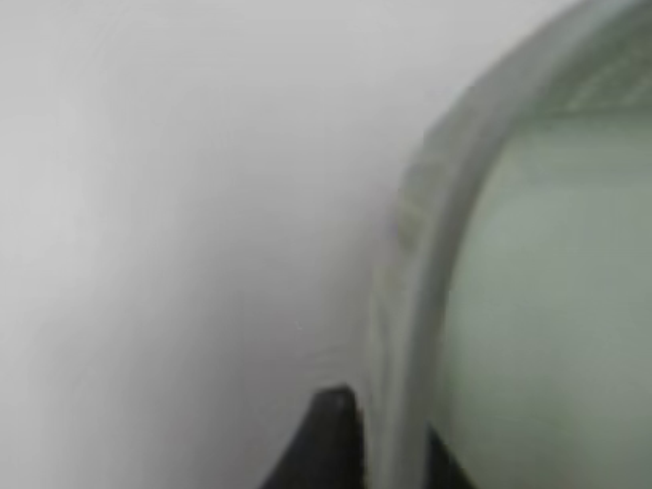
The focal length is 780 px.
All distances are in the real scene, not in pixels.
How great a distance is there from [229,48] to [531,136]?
11.6cm

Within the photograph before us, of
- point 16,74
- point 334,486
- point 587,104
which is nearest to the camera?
point 334,486

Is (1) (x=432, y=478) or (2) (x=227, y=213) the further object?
(2) (x=227, y=213)

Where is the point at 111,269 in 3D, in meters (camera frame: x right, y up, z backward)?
(-0.067, -0.008, -0.249)

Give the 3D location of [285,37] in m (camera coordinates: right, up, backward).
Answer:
(-0.013, 0.068, -0.258)

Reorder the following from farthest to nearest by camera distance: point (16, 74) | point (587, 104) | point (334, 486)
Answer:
point (16, 74) → point (587, 104) → point (334, 486)

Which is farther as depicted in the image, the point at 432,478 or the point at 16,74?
the point at 16,74

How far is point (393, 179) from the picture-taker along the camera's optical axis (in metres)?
0.275

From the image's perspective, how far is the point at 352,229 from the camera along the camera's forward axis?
0.272 meters

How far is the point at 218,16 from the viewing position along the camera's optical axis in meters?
0.251

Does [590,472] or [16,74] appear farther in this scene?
[16,74]

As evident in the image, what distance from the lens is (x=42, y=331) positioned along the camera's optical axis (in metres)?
0.245

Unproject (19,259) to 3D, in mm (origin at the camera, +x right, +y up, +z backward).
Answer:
(-92, -5, -241)

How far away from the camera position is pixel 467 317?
17.5 cm

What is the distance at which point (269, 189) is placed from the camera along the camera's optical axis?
0.261m

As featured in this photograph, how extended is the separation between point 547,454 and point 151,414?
0.134 m

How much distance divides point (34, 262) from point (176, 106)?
0.212ft

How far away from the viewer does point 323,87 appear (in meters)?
0.264

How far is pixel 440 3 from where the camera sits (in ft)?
0.900

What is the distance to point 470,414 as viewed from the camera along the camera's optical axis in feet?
0.571

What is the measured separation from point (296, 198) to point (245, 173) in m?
0.019

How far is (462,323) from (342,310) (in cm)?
10.1

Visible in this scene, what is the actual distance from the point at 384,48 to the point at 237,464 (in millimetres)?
150
